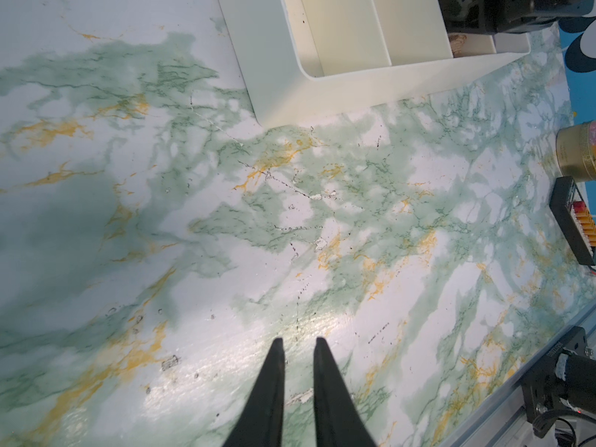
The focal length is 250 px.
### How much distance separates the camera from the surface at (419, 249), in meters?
0.257 m

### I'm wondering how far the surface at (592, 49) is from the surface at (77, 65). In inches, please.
33.1 in

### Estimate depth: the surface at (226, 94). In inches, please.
6.8 in

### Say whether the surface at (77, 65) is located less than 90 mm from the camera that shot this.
no

